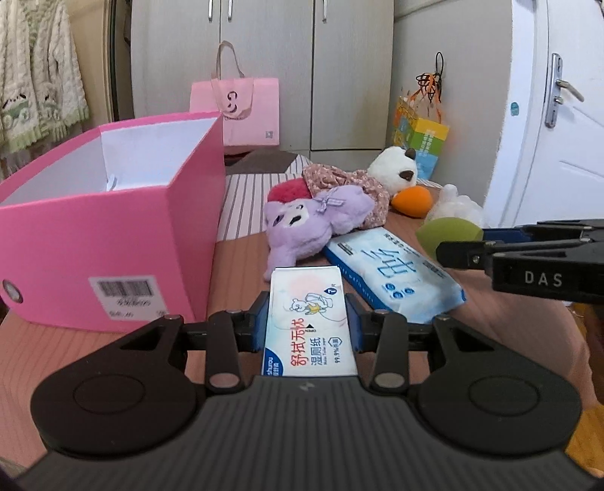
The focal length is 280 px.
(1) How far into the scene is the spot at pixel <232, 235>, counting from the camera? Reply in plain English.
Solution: From where the picture was taken, the spot at pixel <232, 235> is about 292 mm away.
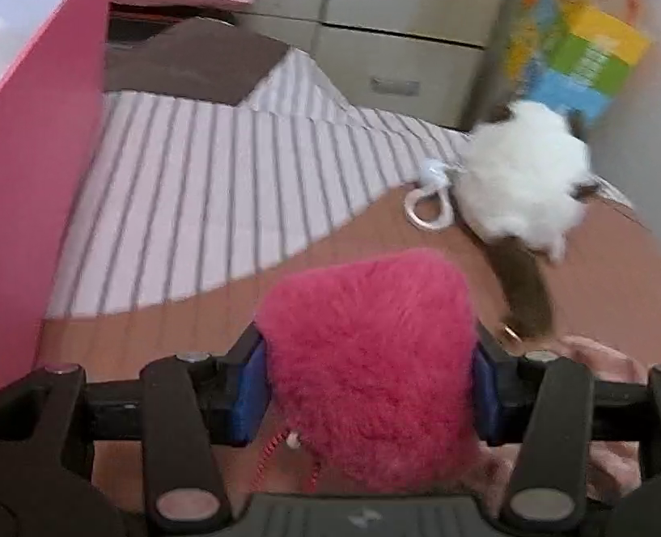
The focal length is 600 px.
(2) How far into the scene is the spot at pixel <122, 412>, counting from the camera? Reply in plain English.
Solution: From where the picture was taken, the spot at pixel <122, 412> is about 95 mm away.
